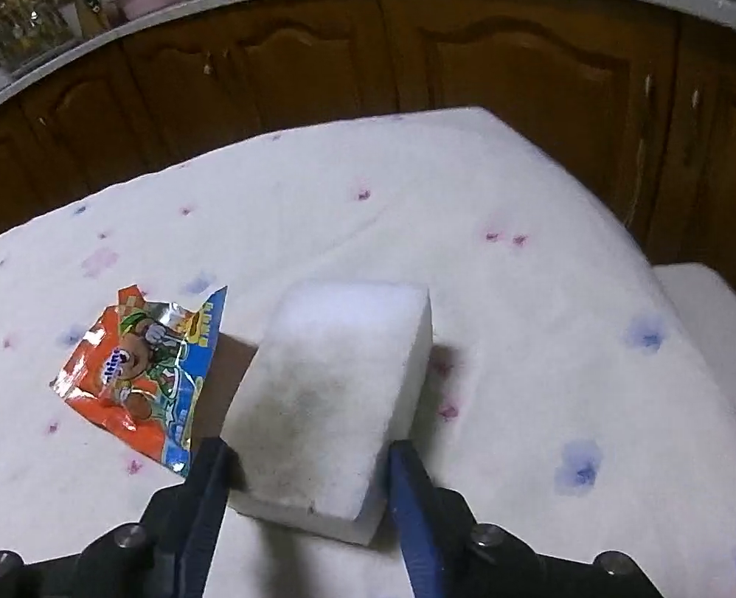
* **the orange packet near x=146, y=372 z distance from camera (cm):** 15.3
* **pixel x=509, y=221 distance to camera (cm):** 20.8
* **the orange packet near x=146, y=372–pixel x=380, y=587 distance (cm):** 11.2
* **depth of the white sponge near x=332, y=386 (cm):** 12.6
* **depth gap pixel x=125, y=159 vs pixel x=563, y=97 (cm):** 61.8
